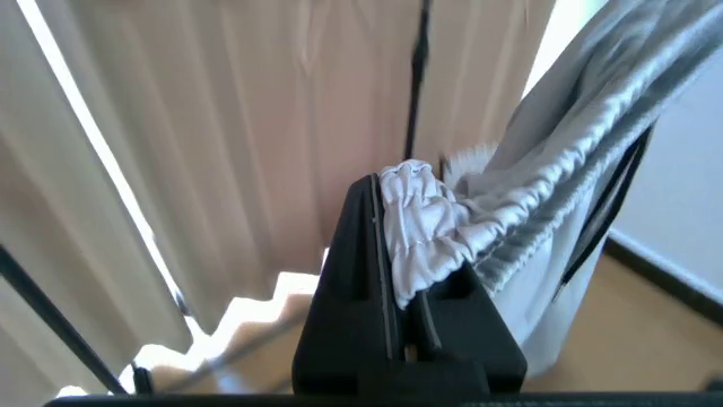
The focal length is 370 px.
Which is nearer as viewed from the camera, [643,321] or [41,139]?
[41,139]

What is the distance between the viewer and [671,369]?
1108 millimetres

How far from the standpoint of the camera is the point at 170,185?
0.782 m

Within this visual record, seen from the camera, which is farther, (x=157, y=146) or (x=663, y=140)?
(x=663, y=140)

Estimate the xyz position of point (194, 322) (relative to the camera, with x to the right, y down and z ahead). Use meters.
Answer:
(-0.454, 0.347, 1.028)

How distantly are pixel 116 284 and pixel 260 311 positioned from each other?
43.1 cm

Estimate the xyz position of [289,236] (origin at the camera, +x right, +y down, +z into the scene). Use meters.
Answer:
(-0.197, 0.110, 1.078)

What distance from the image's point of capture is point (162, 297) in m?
0.910

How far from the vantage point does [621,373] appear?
1.088 m

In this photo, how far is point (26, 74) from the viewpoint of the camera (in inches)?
21.45

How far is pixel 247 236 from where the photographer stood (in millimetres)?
975

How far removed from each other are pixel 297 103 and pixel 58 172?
0.472 meters

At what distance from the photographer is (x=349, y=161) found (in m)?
1.054

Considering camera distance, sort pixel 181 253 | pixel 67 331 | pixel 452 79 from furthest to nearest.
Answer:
pixel 452 79 → pixel 181 253 → pixel 67 331

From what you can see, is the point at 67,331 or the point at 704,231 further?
the point at 704,231

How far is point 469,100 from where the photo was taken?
1237mm

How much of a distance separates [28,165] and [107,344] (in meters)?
0.519

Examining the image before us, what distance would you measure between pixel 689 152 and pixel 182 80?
143.4cm

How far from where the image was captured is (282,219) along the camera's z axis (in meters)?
1.025

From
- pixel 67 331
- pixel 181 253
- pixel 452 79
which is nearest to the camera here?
pixel 67 331

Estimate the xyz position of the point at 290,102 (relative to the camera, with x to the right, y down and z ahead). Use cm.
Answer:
(-15.0, -21.7, 83.8)

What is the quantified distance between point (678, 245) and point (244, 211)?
4.708ft

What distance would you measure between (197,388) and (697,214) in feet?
5.295
